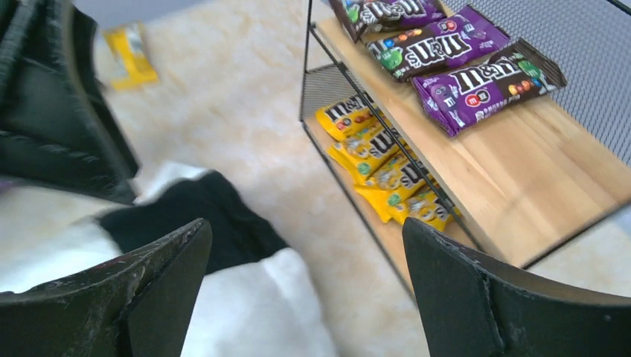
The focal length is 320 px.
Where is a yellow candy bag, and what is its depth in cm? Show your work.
Pixel: (347, 117)
Opposite edges: (324, 128), (366, 106)
Size in pixels = sqrt((366 - 324)^2 + (128 - 106)^2) = 47 px
Real size: about 6.7 cm
Depth = focal length * real size / size in pixels = 320 * 6.7 / 47 = 45.6 cm
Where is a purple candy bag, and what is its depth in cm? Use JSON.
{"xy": [432, 48], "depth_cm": 28.3}
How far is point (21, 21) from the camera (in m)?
0.15
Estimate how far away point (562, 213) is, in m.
0.23
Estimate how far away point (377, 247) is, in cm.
38.6
